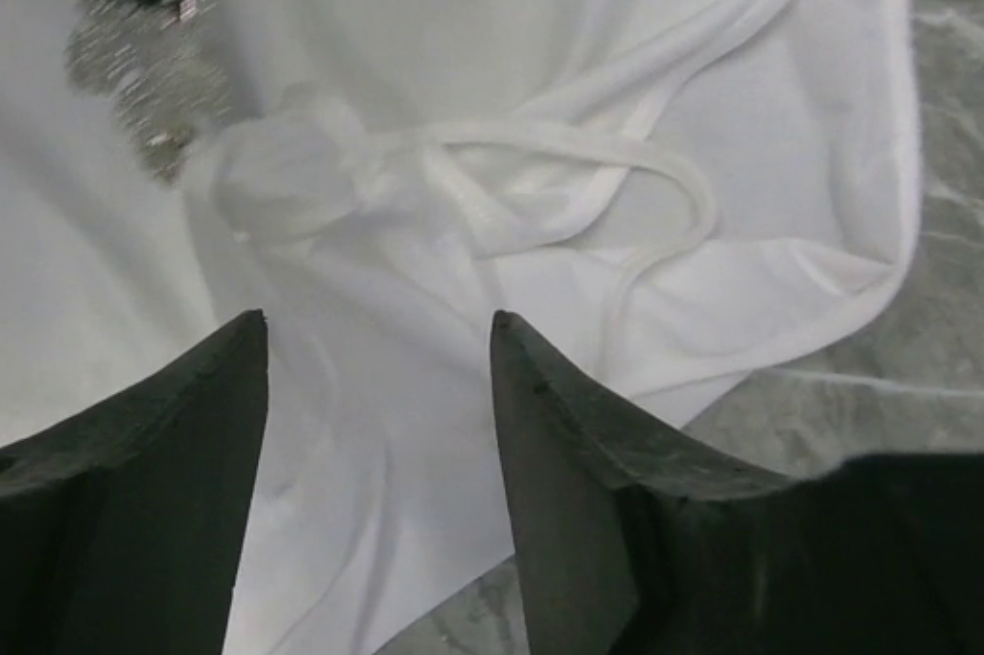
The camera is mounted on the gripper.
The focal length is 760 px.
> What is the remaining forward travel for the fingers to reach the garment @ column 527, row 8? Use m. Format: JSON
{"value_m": 0.106}
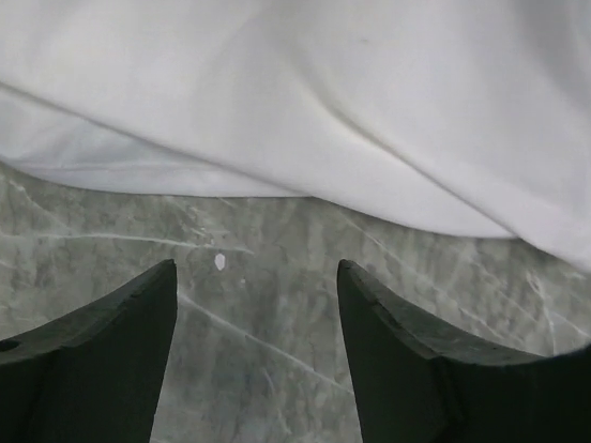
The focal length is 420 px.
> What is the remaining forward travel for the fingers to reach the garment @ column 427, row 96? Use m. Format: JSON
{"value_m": 0.090}
